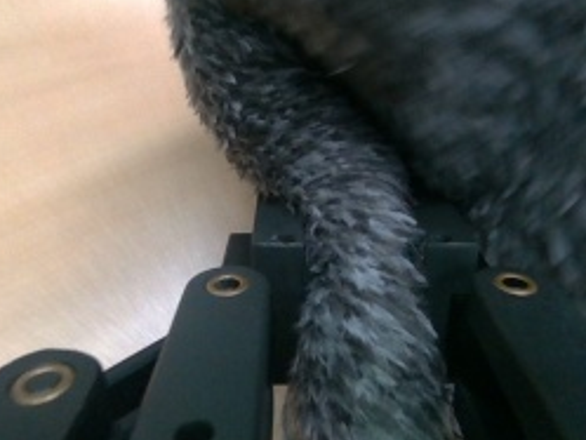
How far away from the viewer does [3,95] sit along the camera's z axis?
6.16 inches

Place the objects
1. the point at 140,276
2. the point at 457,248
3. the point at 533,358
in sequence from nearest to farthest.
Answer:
the point at 533,358, the point at 457,248, the point at 140,276

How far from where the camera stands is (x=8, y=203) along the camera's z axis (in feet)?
0.467

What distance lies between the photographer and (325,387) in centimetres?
7.5

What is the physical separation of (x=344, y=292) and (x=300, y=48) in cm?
4.3

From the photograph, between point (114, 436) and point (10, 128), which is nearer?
point (114, 436)

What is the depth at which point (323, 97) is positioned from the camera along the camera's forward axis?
0.094 meters

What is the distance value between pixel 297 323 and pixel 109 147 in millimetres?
94

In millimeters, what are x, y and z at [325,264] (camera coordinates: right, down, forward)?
(5, 7, 83)

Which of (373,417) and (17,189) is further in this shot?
(17,189)

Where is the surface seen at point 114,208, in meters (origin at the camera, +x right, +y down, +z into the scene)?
(-0.049, -0.003, 0.143)

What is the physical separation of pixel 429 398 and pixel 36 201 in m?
0.118

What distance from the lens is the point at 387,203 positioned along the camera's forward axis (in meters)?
0.087

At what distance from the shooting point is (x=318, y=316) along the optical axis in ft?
0.262

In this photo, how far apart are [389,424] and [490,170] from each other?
0.048 metres

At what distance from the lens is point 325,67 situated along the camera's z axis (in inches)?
3.54

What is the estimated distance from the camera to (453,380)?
0.082 metres

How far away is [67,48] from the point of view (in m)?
0.165

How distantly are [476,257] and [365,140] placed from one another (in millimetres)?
28

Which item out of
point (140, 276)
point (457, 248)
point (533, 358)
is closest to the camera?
point (533, 358)

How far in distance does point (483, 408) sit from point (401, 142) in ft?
0.148

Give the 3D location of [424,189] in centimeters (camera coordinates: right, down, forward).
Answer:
(2.5, -0.6, 9.6)

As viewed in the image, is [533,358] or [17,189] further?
[17,189]
